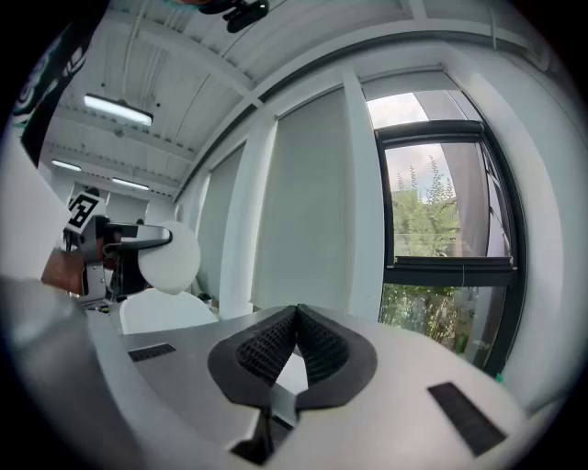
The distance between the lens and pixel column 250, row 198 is 110 centimetres.
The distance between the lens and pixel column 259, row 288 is 104 centimetres.
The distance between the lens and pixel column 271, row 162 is 119 centimetres.
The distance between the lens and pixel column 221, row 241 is 162 centimetres.
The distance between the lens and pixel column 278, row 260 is 96 centimetres.
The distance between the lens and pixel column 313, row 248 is 81 centimetres.
